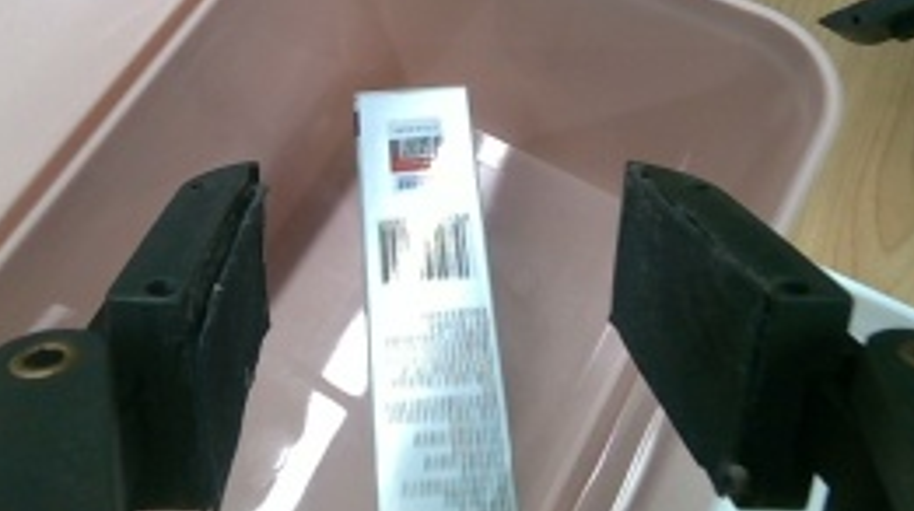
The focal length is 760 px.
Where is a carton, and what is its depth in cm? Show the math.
Pixel: (432, 320)
Edges: (369, 335), (495, 327)
Apparent size = √((495 − 369)² + (335 − 327)²) = 126 px
Actual size ≈ 3.4 cm
Distance from the camera = focal length × actual size ÷ apparent size = 760 × 3.4 ÷ 126 = 20.5 cm
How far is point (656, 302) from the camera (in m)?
0.091
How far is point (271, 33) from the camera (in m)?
0.237
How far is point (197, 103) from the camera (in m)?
0.223
